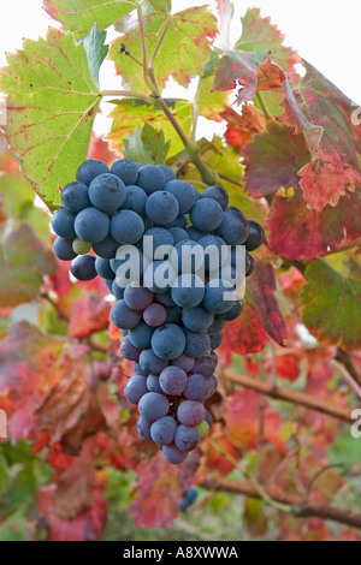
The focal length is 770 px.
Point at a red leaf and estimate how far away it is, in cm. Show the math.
Location: (266, 302)
Edges: (256, 263), (278, 344)
Size in pixels = √((278 - 256)² + (344 - 263)²) = 84 px
Physical size ≈ 4.2 cm
Distance = focal length × physical size / size in pixels = 770 × 4.2 / 84 = 38.5 cm
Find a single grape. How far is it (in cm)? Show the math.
Location: (107, 192)
Edges: (100, 174), (113, 210)
Size in pixels = √((113 - 100)² + (210 - 174)²) = 38 px
Physical size ≈ 1.5 cm
Distance = focal length × physical size / size in pixels = 770 × 1.5 / 38 = 30.4 cm
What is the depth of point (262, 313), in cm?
39.2
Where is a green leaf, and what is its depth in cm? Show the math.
Location: (151, 117)
Edges: (112, 124), (191, 119)
Size in pixels = √((191 - 112)² + (124 - 119)²) = 79 px
Physical size ≈ 4.1 cm
Distance = focal length × physical size / size in pixels = 770 × 4.1 / 79 = 40.0 cm
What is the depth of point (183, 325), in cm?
32.2
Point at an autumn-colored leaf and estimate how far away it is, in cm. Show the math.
Location: (70, 406)
Edges: (67, 451), (76, 350)
Size in pixels = √((76 - 67)² + (451 - 350)²) = 101 px
Physical size ≈ 7.1 cm
Distance = focal length × physical size / size in pixels = 770 × 7.1 / 101 = 54.1 cm
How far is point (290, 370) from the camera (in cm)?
68.5
